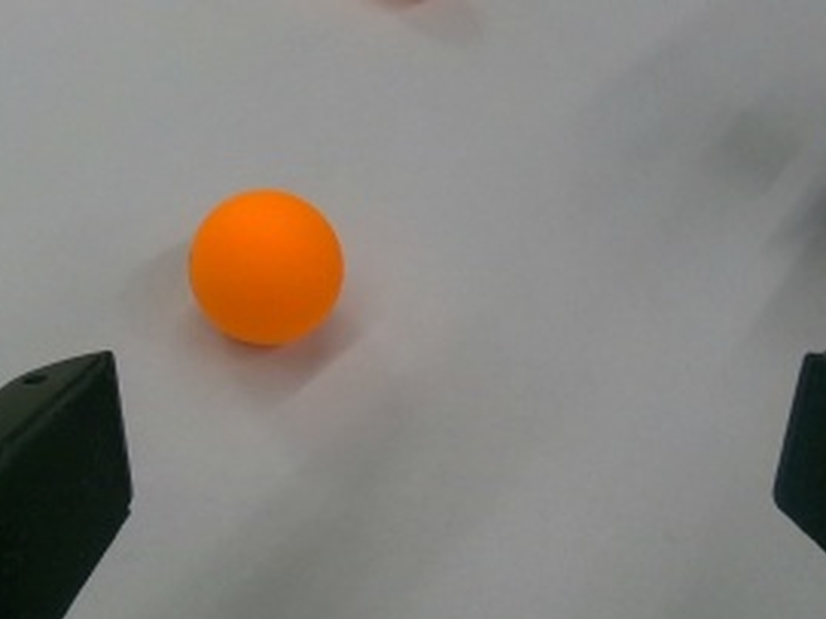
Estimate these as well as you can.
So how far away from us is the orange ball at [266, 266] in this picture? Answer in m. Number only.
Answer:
0.161
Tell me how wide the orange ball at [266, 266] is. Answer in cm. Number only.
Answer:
3.8
